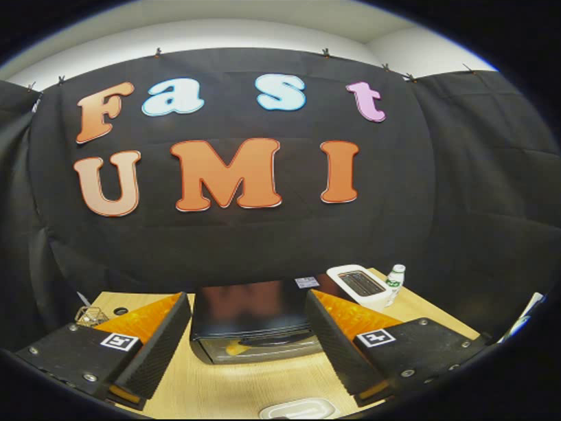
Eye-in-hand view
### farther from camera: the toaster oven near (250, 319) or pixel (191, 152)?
pixel (191, 152)

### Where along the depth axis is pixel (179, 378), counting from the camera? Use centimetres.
approximately 32.6 centimetres

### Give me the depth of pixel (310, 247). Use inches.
approximately 36.0 inches

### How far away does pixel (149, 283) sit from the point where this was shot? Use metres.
approximately 0.793 metres

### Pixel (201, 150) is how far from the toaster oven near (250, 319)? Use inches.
approximately 25.0 inches

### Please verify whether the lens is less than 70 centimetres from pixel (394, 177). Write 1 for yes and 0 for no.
0

